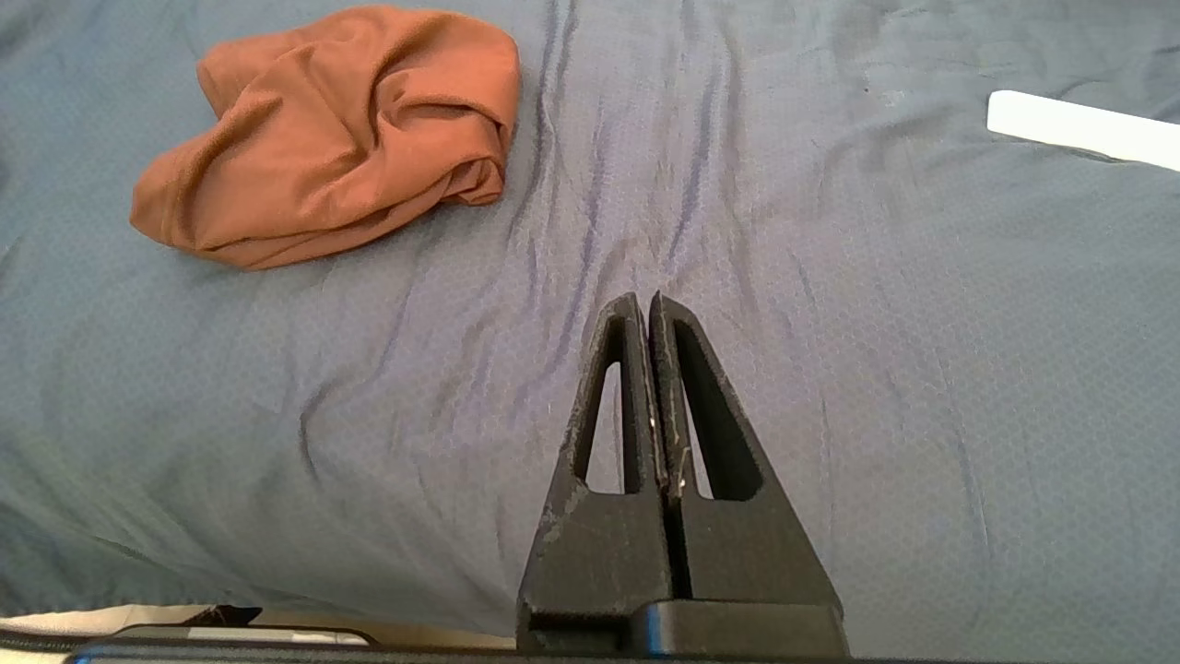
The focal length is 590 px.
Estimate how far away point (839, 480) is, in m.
0.307
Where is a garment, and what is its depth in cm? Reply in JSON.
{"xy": [332, 129], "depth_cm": 43.2}
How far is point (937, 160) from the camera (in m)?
0.445
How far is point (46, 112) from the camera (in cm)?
50.2
